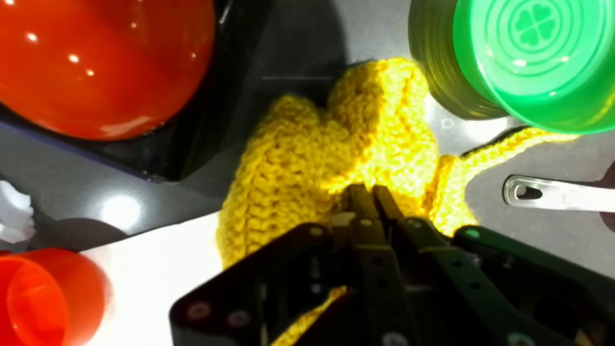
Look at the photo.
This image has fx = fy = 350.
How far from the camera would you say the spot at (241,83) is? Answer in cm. Approximately 21.4 cm
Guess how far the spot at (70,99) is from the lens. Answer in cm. Approximately 11.6 cm
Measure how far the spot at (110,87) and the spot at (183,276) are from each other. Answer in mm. Approximately 156 mm
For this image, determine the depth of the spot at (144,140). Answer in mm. Approximately 143 mm
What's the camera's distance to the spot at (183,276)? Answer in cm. Approximately 23.7 cm
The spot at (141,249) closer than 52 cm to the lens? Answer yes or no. Yes
